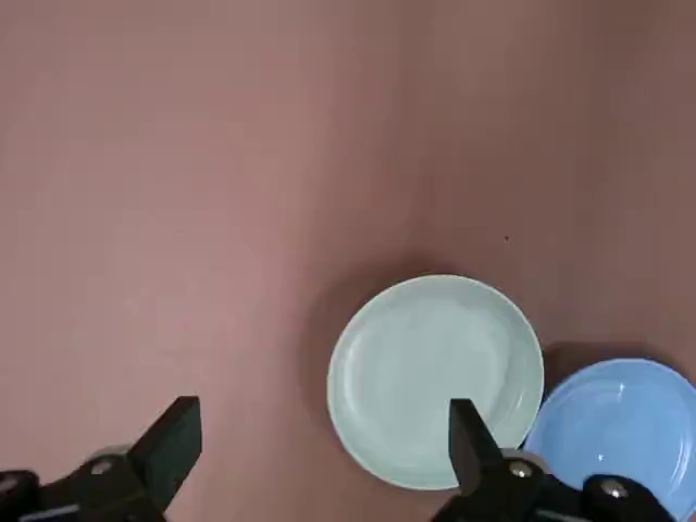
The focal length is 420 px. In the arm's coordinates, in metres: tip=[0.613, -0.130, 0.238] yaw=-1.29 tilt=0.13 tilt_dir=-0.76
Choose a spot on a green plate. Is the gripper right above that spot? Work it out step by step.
Green plate: at (434, 376)
Going straight down, the gripper lands at: (316, 307)
Gap right in the picture: about 0.110 m
Gap up in the picture: about -0.067 m
Picture right, in the arm's axes = (cos(yaw), sin(yaw)) = (cos(-1.29), sin(-1.29)) = (0.277, -0.961)
Picture up, in the arm's axes = (-sin(yaw), cos(yaw)) = (0.961, 0.277)
Move = gap right * picture right + gap up * picture up = 0.110 * (0.277, -0.961) + (-0.067) * (0.961, 0.277) = (-0.034, -0.124) m
Target = tip + move = (0.613, -0.130) + (-0.034, -0.124) = (0.579, -0.254) m
Distance to move = sqrt((-0.034)^2 + (-0.124)^2) = 0.129 m
Lined up (within 0.02 m)? 0.129 >= 0.02, so no
